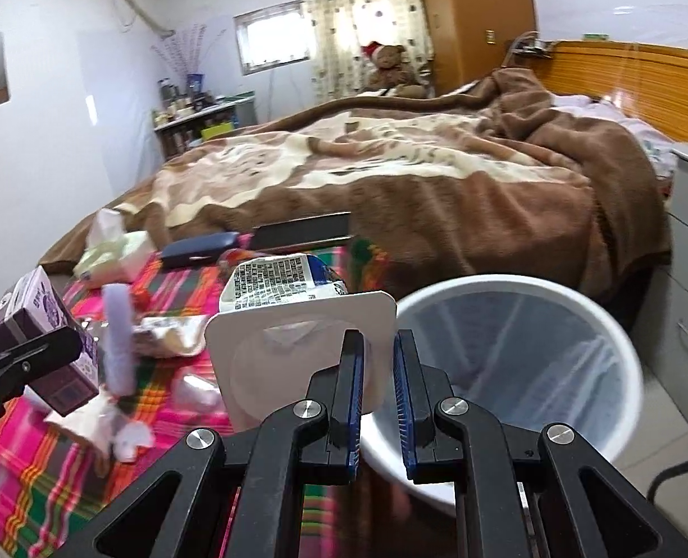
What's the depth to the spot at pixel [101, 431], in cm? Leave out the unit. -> 21.9
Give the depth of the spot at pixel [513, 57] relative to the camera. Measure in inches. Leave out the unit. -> 56.2
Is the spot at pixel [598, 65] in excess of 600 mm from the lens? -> yes
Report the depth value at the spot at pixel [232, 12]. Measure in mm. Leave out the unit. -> 2031
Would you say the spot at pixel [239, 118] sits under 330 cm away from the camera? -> yes
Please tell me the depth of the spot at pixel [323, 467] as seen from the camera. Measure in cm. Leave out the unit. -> 6.7
